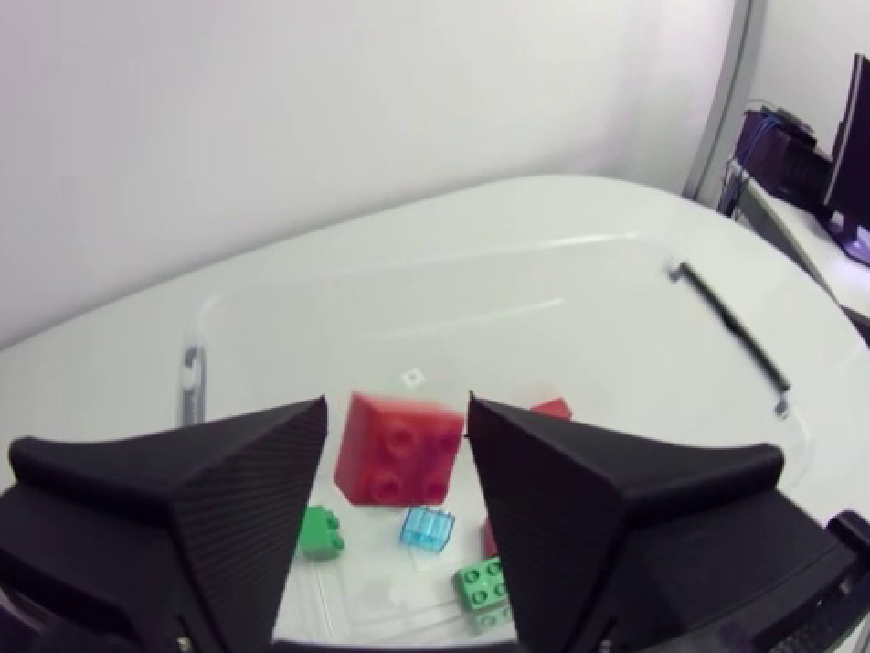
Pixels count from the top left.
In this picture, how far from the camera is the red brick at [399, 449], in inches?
3.8 in
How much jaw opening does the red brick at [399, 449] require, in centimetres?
2.9 cm
